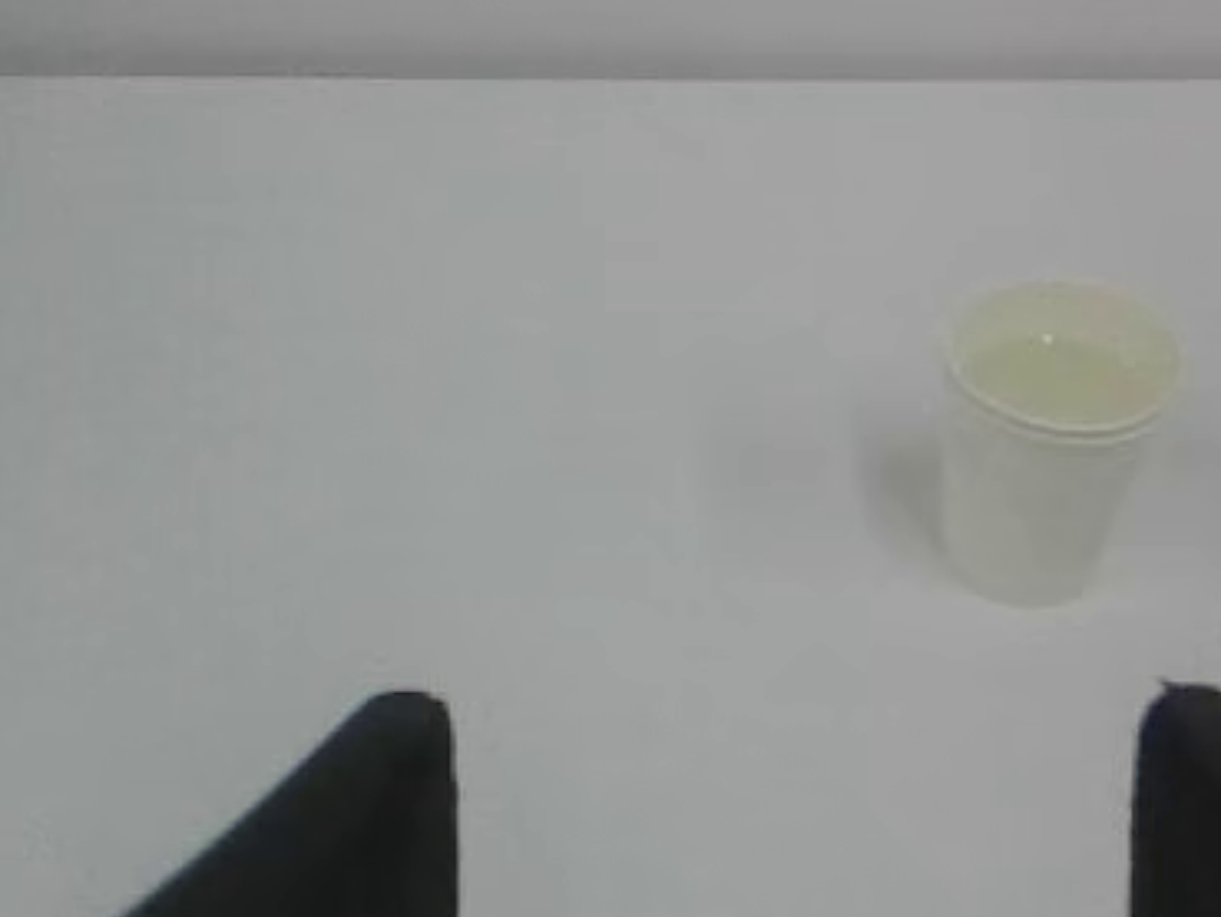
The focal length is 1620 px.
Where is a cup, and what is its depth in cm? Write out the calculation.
Pixel: (1063, 369)
Edges: (966, 583), (1094, 285)
Size in the image = √((1094 - 966)² + (583 - 285)²) = 324 px
Real size ≈ 10.2 cm
Depth = focal length · real size / size in the image = 1620 · 10.2 / 324 = 51.0 cm
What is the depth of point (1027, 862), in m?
0.44
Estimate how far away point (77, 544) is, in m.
0.51
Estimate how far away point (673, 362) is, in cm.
59.1
